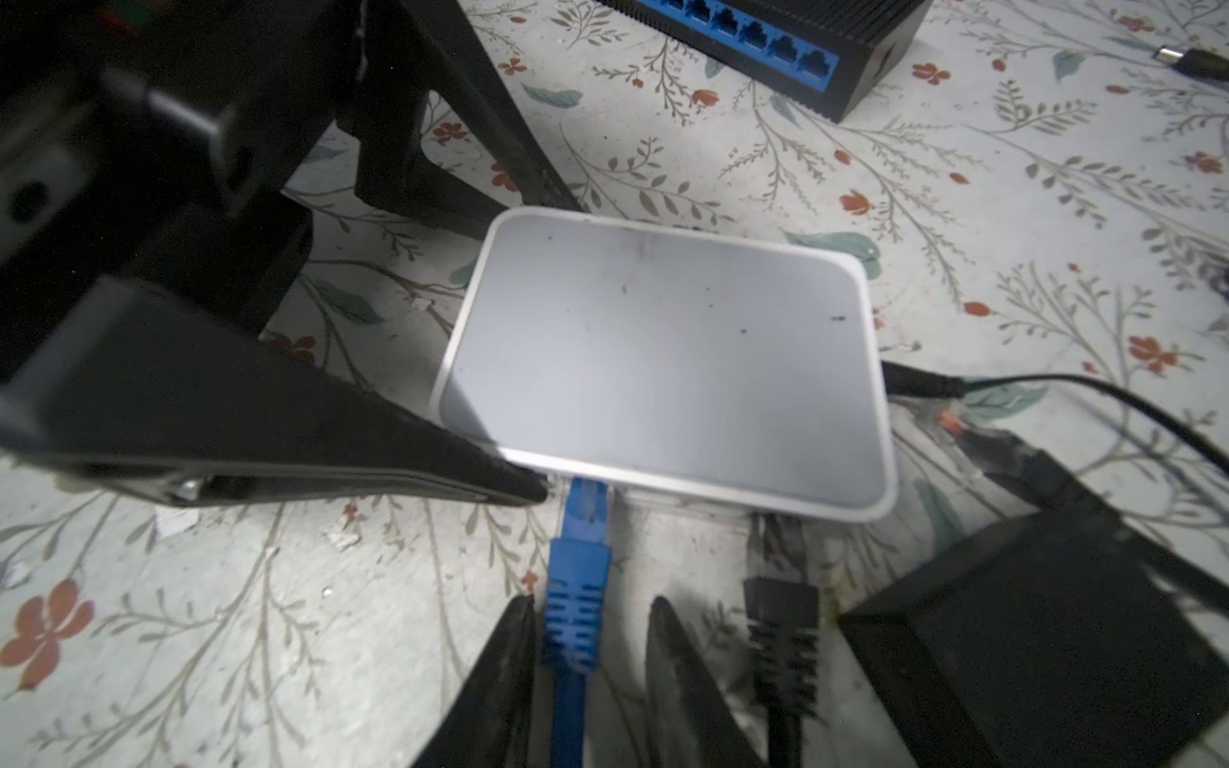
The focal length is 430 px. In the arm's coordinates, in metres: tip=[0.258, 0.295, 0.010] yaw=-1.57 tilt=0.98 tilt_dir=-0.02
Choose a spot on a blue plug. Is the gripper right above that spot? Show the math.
Blue plug: at (578, 566)
Spot straight below the gripper: (587, 619)
Offset right in the picture ≈ -0.002 m
Offset up in the picture ≈ 0.009 m
Picture right, in the arm's axes = (cos(yaw), sin(yaw)) = (cos(-1.57), sin(-1.57)) = (0.001, -1.000)
Picture up, in the arm's axes = (-sin(yaw), cos(yaw)) = (1.000, 0.001)
Move = offset right · picture right + offset up · picture up = -0.002 · (0.001, -1.000) + 0.009 · (1.000, 0.001) = (0.009, 0.002) m
New position = tip + move = (0.258, 0.295) + (0.009, 0.002) = (0.267, 0.297) m
Distance to move = √(0.009² + 0.002²) = 0.009 m
Lined up (within 0.02 m)? 0.009 < 0.02, so yes
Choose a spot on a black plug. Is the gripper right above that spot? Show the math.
Black plug: at (779, 598)
Spot straight below the gripper: (587, 619)
Offset right in the picture ≈ 0.039 m
Offset up in the picture ≈ 0.003 m
Picture right, in the arm's axes = (cos(yaw), sin(yaw)) = (cos(-1.57), sin(-1.57)) = (0.001, -1.000)
Picture up, in the arm's axes = (-sin(yaw), cos(yaw)) = (1.000, 0.001)
Move = offset right · picture right + offset up · picture up = 0.039 · (0.001, -1.000) + 0.003 · (1.000, 0.001) = (0.003, -0.039) m
New position = tip + move = (0.258, 0.295) + (0.003, -0.039) = (0.261, 0.256) m
Distance to move = √(0.003² + (-0.039)²) = 0.039 m
Lined up (within 0.02 m)? 0.039 ≥ 0.02, so no
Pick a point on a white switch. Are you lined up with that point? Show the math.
White switch: at (664, 360)
Spot straight below the gripper: (587, 619)
Offset right in the picture ≈ 0.018 m
Offset up in the picture ≈ 0.050 m
Picture right, in the arm's axes = (cos(yaw), sin(yaw)) = (cos(-1.57), sin(-1.57)) = (0.001, -1.000)
Picture up, in the arm's axes = (-sin(yaw), cos(yaw)) = (1.000, 0.001)
Move = offset right · picture right + offset up · picture up = 0.018 · (0.001, -1.000) + 0.050 · (1.000, 0.001) = (0.050, -0.018) m
New position = tip + move = (0.258, 0.295) + (0.050, -0.018) = (0.308, 0.277) m
Distance to move = √(0.050² + (-0.018)²) = 0.053 m
Lined up (within 0.02 m)? 0.053 ≥ 0.02, so no
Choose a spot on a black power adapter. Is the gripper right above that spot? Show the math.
Black power adapter: at (1037, 652)
Spot straight below the gripper: (587, 619)
Offset right in the picture ≈ 0.081 m
Offset up in the picture ≈ -0.006 m
Picture right, in the arm's axes = (cos(yaw), sin(yaw)) = (cos(-1.57), sin(-1.57)) = (0.001, -1.000)
Picture up, in the arm's axes = (-sin(yaw), cos(yaw)) = (1.000, 0.001)
Move = offset right · picture right + offset up · picture up = 0.081 · (0.001, -1.000) + (-0.006) · (1.000, 0.001) = (-0.006, -0.081) m
New position = tip + move = (0.258, 0.295) + (-0.006, -0.081) = (0.252, 0.214) m
Distance to move = √((-0.006)² + (-0.081)²) = 0.081 m
Lined up (within 0.02 m)? 0.081 ≥ 0.02, so no
